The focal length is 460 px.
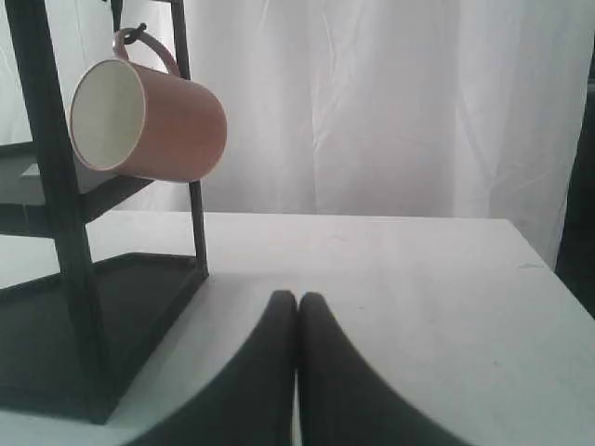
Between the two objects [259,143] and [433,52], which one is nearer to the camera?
[433,52]

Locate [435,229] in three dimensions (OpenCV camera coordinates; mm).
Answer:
(210, 40, 694)

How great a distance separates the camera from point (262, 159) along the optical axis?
2.728 ft

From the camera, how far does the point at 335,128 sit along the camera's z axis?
31.22 inches

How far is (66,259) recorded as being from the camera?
0.318m

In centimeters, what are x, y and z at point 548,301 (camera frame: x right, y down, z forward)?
(27.0, 10.6, 49.5)

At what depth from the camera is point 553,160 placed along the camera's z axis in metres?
0.765

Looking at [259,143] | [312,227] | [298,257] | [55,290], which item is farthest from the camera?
[259,143]

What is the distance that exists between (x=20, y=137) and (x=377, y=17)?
26.93 inches

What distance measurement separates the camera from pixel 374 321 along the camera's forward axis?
474mm

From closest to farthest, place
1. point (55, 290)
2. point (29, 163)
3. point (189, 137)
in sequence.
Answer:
point (189, 137) → point (29, 163) → point (55, 290)

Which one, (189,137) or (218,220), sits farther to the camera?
(218,220)

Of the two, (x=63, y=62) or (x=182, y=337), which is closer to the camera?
(x=182, y=337)

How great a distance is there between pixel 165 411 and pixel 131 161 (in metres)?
0.204

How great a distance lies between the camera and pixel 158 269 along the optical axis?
57.3 cm

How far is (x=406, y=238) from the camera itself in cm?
66.6

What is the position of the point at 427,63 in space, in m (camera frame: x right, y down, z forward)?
(0.208, -0.222, 0.735)

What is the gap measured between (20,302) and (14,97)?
49.4 centimetres

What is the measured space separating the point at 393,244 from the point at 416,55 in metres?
0.310

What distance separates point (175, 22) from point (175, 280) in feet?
0.936

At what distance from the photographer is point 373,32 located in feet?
2.385

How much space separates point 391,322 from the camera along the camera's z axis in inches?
18.53

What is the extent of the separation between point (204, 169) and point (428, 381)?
0.258 meters
